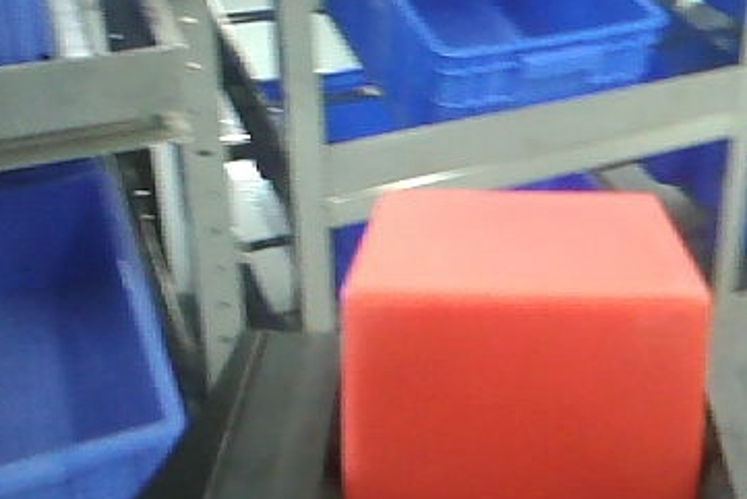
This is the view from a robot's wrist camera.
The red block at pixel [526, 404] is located 16 mm from the end effector's fingertips.
